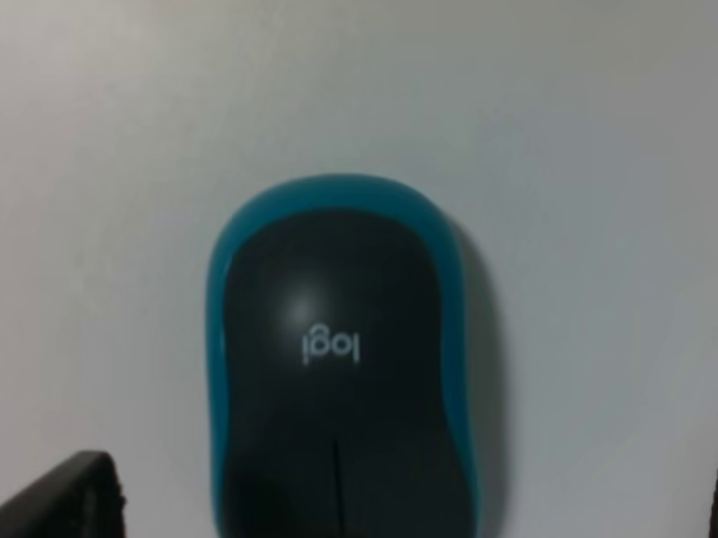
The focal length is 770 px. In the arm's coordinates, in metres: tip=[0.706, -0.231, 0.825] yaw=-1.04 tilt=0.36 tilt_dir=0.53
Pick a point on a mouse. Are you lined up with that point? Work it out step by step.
Mouse: at (342, 386)
Spot straight below the gripper: (406, 453)
Error right in the picture ≈ -0.011 m
Error up in the picture ≈ 0.012 m
Picture right, in the arm's axes = (cos(yaw), sin(yaw)) = (cos(-1.04), sin(-1.04)) = (0.506, -0.862)
Picture up, in the arm's axes = (-sin(yaw), cos(yaw)) = (0.862, 0.506)
Move = error right × picture right + error up × picture up = -0.011 × (0.506, -0.862) + 0.012 × (0.862, 0.506) = (0.005, 0.016) m
Goal = tip + move = (0.706, -0.231) + (0.005, 0.016) = (0.711, -0.215) m
Length of the move = √(0.005² + 0.016²) = 0.017 m
Lined up (within 0.02 m)? 0.017 < 0.02, so yes
